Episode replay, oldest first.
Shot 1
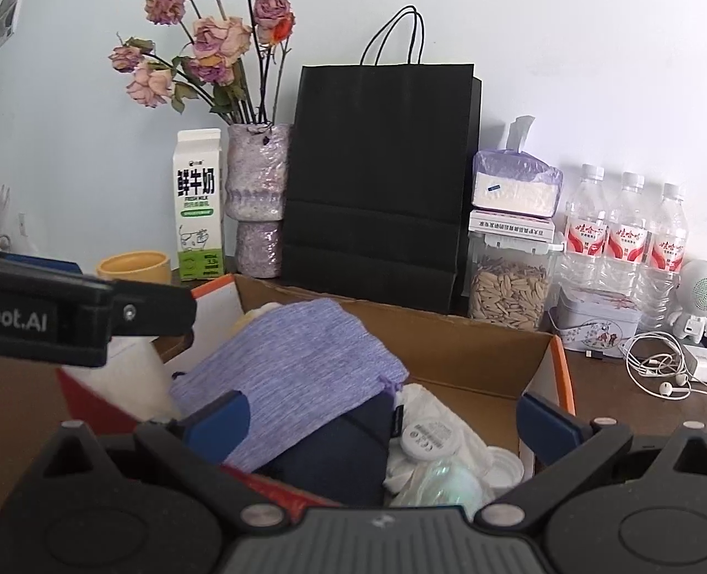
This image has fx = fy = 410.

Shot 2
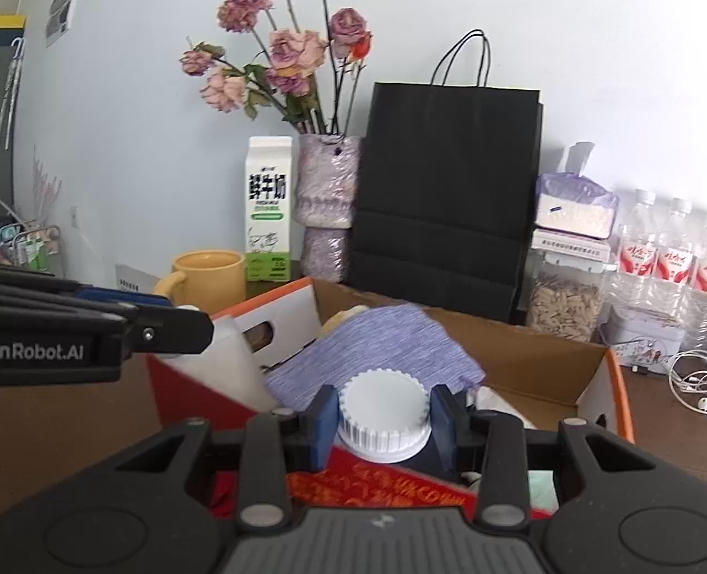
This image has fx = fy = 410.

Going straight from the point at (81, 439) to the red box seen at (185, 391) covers twelve centimetres.
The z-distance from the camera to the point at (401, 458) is thirteen centimetres.
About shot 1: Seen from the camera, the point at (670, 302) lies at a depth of forty-six centimetres.
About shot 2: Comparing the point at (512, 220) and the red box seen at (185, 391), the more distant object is the point at (512, 220).
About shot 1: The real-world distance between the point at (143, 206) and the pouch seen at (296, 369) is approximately eighty-one centimetres.
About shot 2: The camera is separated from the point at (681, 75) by forty centimetres.
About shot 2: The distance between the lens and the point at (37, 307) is nine centimetres.
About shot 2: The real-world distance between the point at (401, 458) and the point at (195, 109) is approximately one hundred centimetres.
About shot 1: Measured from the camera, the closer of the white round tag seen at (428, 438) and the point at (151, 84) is the white round tag seen at (428, 438).
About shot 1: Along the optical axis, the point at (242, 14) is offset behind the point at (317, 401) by forty-one centimetres.
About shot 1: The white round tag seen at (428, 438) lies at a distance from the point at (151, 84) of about fifty-seven centimetres.
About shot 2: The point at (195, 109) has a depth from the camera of eighty-nine centimetres.
